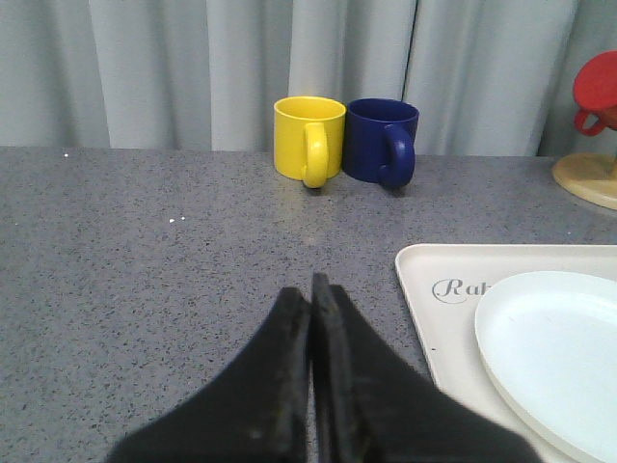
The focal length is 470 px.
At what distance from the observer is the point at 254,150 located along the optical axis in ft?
2.190

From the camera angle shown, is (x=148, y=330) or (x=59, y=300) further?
(x=59, y=300)

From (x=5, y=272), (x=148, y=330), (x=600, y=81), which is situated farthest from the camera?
(x=600, y=81)

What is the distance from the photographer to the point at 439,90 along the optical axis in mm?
634

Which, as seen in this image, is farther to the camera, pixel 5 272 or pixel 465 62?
pixel 465 62

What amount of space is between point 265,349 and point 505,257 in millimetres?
419

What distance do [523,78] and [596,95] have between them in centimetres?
12.9

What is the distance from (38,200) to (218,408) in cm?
53.6

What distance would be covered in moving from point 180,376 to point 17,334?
0.133m

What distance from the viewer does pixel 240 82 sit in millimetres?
616

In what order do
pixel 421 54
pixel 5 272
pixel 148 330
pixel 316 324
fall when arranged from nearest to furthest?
1. pixel 316 324
2. pixel 148 330
3. pixel 5 272
4. pixel 421 54

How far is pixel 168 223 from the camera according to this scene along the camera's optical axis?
0.490 metres

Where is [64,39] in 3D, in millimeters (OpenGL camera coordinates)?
(-315, 220, -613)

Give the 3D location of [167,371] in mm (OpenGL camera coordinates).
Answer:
(-98, -111, -327)

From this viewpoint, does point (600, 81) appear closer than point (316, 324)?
No

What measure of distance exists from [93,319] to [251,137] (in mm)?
355

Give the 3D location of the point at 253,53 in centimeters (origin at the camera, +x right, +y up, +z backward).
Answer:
(-7.2, 19.9, -60.4)

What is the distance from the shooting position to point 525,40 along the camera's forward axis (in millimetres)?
596

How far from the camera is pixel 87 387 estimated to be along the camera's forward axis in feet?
1.031

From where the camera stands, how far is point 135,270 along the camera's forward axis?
0.421 m

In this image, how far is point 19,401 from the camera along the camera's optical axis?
0.302 m

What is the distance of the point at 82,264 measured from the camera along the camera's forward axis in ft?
1.398

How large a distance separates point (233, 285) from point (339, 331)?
0.327 metres
